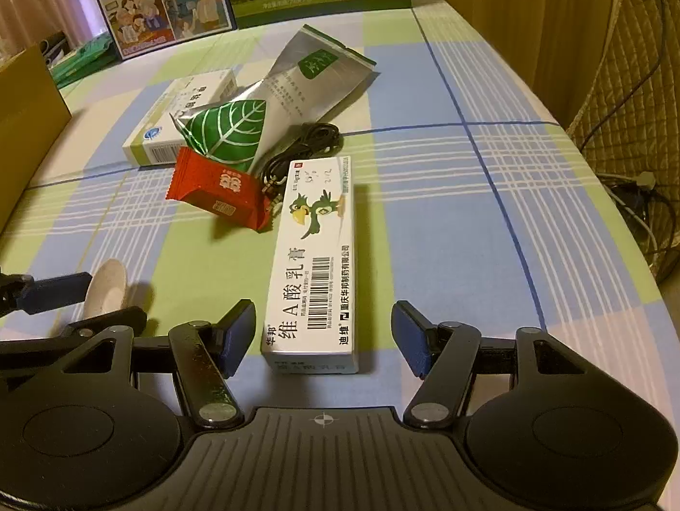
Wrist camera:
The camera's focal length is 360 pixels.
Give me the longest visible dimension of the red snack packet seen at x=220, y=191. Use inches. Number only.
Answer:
2.6
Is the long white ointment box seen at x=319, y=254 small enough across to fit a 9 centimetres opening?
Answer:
Yes
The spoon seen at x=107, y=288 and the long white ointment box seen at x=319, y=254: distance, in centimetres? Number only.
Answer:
13.2
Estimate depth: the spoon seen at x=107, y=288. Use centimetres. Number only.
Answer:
18.8
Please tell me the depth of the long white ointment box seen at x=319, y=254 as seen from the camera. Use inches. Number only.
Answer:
6.8
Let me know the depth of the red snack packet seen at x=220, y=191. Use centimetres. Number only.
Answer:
21.1
